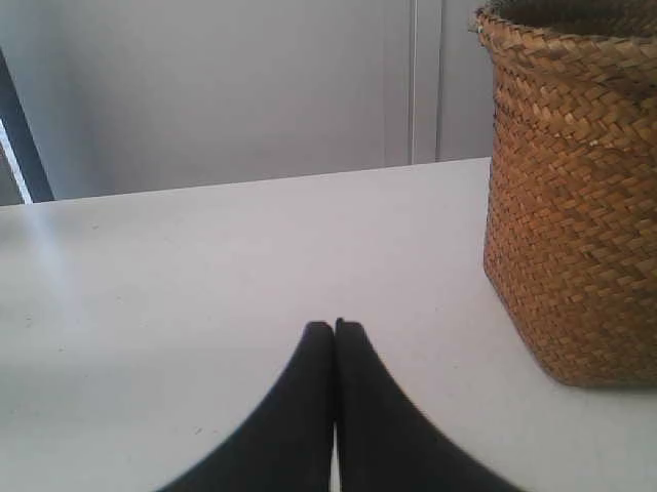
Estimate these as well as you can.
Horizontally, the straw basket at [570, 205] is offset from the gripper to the right.
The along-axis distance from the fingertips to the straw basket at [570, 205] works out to 0.170 metres.
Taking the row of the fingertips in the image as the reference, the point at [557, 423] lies below it.
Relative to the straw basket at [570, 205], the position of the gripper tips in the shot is lower.
